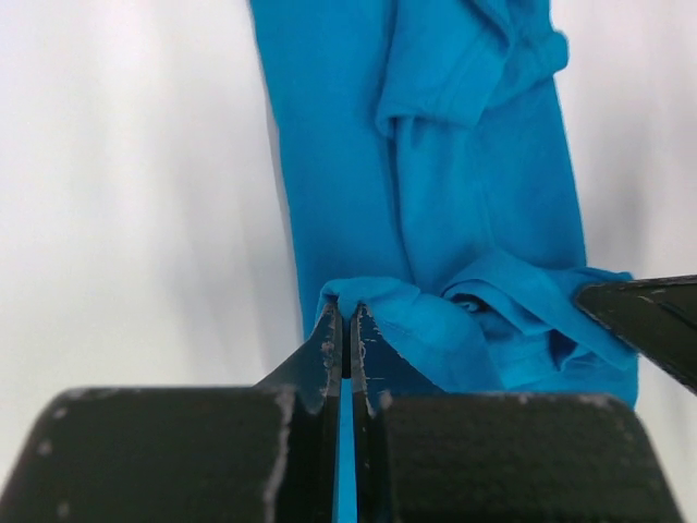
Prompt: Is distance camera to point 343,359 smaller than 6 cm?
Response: no

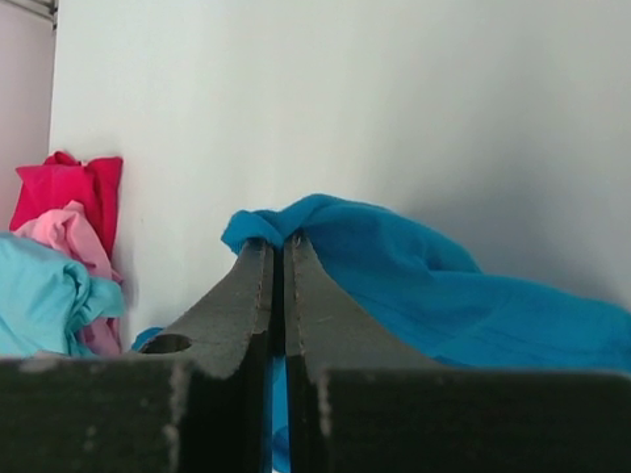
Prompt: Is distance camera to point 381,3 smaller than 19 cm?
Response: no

